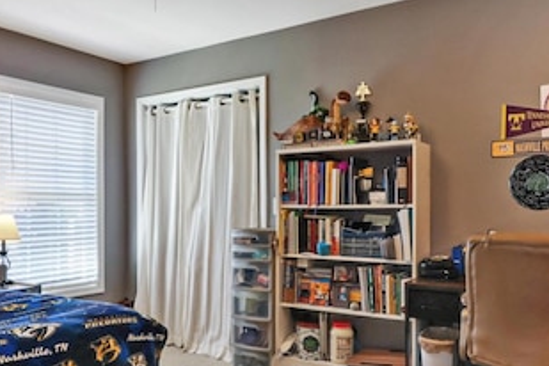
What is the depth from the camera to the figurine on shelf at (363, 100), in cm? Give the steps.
Edges: (364, 81), (360, 118)
Real size across the line of sight ≈ 25.6 cm
Size in the image = √((364 − 360)² + (118 − 81)²) = 37 px
Focal length ≈ 540 px
Distance from the camera = focal length × real size ÷ size in the image = 540 × 25.6 ÷ 37 = 373.6 cm
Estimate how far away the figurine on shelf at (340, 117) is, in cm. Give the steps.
Edges: (344, 90), (336, 138)
Real size across the line of sight ≈ 33.8 cm
Size in the image = √((344 − 336)² + (138 − 90)²) = 49 px
Distance from the camera = focal length × real size ÷ size in the image = 540 × 33.8 ÷ 49 = 372.5 cm
